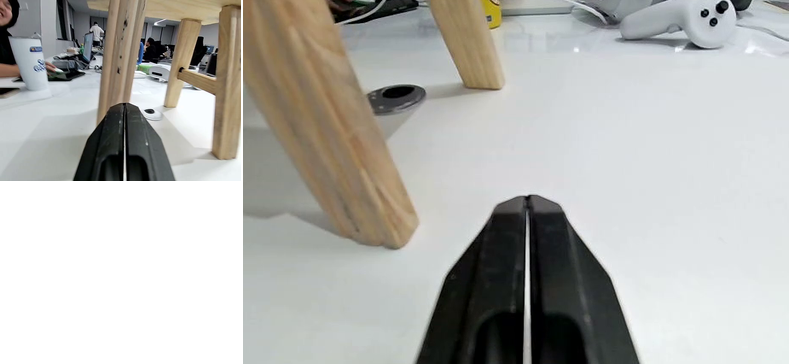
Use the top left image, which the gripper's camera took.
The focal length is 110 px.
From the viewpoint of this photo, the crossbar @ column 198, row 78 is 22 centimeters away.
In camera coordinates, point column 175, row 18 has a depth of 24 centimeters.
For point column 47, row 100 versus point column 7, row 171, closer to the camera is point column 7, row 171.
The distance between the lens and point column 31, row 45 is 35 centimeters.
The picture puts point column 15, row 92 at a depth of 37 centimeters.
The camera sees point column 182, row 71 at a depth of 27 centimeters.
The range from the camera to point column 229, row 135 is 17 centimeters.
